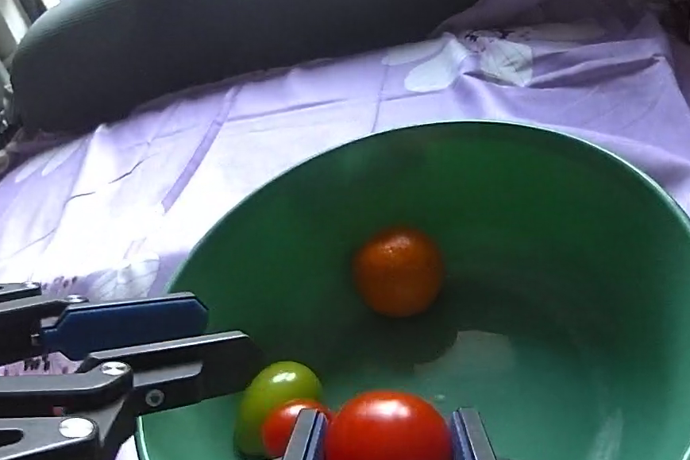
[request] If the green tomato at <283, 383> were moved slightly leftward in the frame, would it get farther from the orange at <398, 268> in the image?
[reply] yes
[request] If I drag the green tomato at <283, 383> straight away from the orange at <398, 268>, which way does it move in the image, left or right?
[reply] left
[request] If each object's y is its pixel distance from the top edge of the image, which is nearer zero, the orange at <398, 268> or the green tomato at <283, 383>?
[reply] the orange
[request] Should the camera swing left or right to bring the green bowl at <579, 315> toward the centre of the view?
[reply] right
